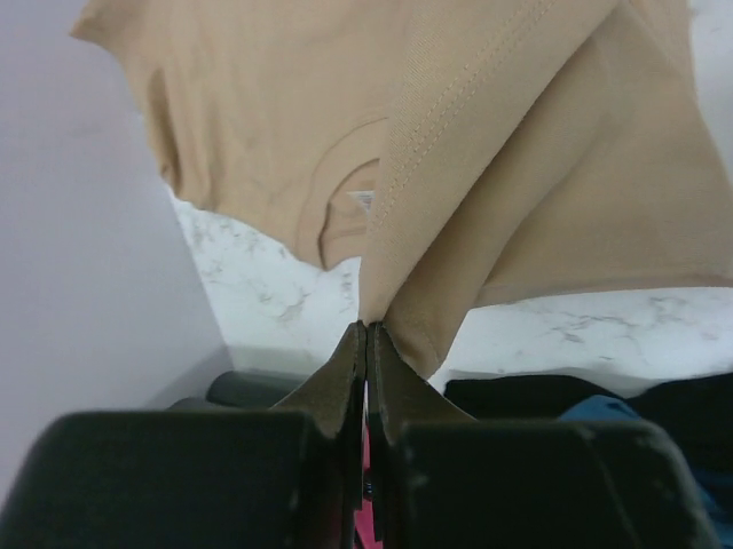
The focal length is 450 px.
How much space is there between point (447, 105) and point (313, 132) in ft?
0.781

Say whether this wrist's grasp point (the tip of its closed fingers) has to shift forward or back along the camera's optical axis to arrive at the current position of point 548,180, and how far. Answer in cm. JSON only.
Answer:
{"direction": "forward", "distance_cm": 3.9}

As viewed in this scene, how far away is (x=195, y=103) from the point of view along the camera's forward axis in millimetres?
405

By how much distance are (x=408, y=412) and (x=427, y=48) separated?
109 millimetres

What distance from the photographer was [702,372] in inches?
9.46

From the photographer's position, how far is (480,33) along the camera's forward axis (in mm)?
128

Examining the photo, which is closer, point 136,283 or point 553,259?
point 553,259

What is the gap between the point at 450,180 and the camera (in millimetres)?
134

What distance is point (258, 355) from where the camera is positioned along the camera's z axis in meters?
0.527

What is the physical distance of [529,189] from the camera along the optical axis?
180 mm

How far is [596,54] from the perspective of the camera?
183 millimetres

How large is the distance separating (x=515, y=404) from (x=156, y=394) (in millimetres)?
397

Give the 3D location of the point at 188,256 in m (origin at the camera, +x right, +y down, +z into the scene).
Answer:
(-0.221, -0.023, 0.536)

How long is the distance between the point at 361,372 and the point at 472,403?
0.241m

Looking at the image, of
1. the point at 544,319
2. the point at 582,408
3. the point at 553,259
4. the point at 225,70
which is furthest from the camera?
the point at 225,70

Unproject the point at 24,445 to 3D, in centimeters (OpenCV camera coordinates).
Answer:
(-31.9, 15.5, 40.7)

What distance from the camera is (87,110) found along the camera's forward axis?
456 millimetres

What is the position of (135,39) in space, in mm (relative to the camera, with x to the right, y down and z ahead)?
(-234, -233, 437)

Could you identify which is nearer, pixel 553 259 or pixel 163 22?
pixel 553 259

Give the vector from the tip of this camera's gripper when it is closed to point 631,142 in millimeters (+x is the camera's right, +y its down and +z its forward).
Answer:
(119, -79, 53)

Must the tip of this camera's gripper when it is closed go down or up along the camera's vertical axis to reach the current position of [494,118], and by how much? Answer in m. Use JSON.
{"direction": "up", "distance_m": 0.067}

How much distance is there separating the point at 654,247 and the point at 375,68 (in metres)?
0.200

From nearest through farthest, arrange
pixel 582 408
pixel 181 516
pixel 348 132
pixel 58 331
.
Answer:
pixel 181 516, pixel 582 408, pixel 348 132, pixel 58 331

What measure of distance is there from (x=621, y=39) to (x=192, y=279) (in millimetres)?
489

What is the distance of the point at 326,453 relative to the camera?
0.043 m

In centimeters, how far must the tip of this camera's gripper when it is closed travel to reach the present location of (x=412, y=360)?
1.8

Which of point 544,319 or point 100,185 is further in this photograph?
point 100,185
